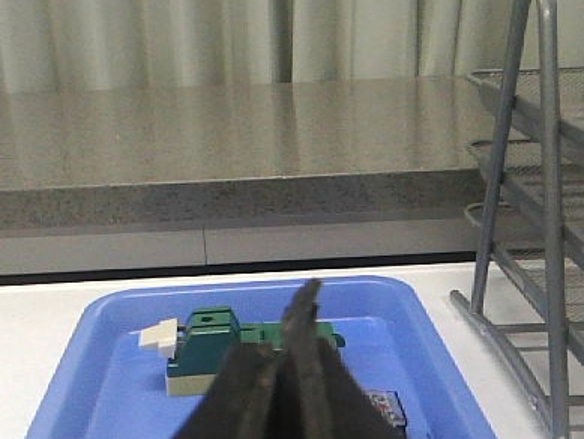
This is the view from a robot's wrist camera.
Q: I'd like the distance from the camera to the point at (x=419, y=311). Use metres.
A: 0.558 m
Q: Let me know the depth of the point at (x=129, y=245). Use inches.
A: 27.9 in
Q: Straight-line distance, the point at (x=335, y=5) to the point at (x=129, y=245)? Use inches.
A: 26.9 in
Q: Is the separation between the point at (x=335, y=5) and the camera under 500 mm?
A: no
